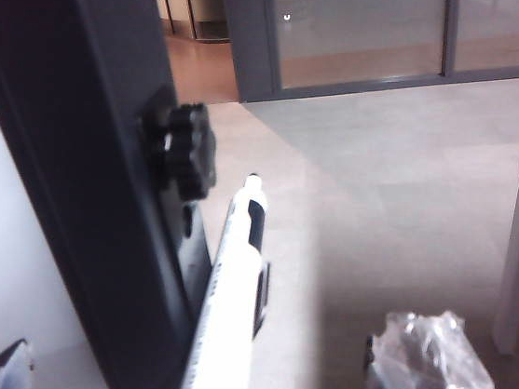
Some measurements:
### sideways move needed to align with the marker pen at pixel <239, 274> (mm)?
8 to the right

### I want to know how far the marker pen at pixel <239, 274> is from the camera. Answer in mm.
131

